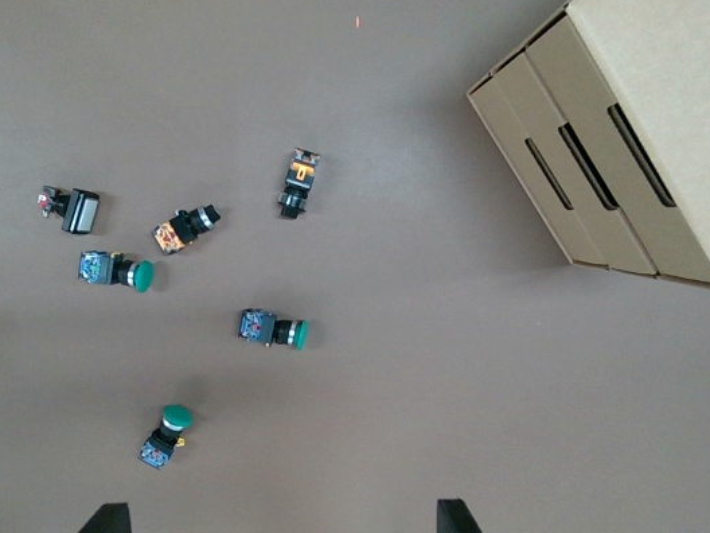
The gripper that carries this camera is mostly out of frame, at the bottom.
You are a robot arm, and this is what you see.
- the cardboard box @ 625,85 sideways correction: 9 in right.
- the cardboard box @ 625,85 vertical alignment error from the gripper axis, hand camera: 8 in up.
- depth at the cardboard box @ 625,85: 14 in.
